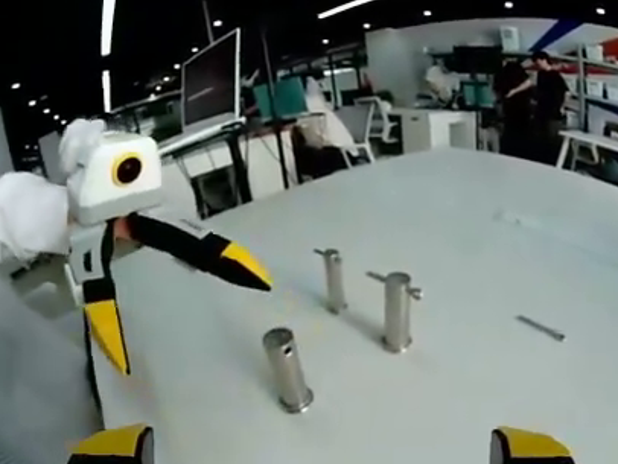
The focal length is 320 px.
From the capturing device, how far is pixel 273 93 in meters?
1.844

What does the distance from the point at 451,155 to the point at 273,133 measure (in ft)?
4.706

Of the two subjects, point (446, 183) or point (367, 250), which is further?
point (446, 183)

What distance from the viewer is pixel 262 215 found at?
1.957 ft

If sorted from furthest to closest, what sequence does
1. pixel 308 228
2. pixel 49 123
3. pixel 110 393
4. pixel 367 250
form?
pixel 49 123
pixel 308 228
pixel 367 250
pixel 110 393

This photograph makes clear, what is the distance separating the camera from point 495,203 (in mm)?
524

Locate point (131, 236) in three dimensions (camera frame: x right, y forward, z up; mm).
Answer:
(-150, 247, 1)

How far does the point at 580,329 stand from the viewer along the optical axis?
0.708 ft

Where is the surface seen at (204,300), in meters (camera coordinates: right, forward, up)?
(-0.120, 0.355, -0.076)

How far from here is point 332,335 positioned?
27.2 centimetres

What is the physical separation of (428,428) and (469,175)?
2.202ft

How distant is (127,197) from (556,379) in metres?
0.362

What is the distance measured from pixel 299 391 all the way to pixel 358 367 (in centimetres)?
5.7

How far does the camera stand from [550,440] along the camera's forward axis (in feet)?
0.230

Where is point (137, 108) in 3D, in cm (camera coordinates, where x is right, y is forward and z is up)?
(-272.5, 451.6, 213.3)

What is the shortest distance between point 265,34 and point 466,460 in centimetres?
213.5

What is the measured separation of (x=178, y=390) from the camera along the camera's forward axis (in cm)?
23.0

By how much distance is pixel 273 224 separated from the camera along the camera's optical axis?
543mm

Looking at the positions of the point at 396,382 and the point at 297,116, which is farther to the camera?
the point at 297,116

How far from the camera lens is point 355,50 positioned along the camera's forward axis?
5481 mm

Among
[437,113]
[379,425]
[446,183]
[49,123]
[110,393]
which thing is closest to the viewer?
[379,425]

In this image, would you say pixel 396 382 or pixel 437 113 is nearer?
pixel 396 382

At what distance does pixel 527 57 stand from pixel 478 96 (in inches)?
68.91
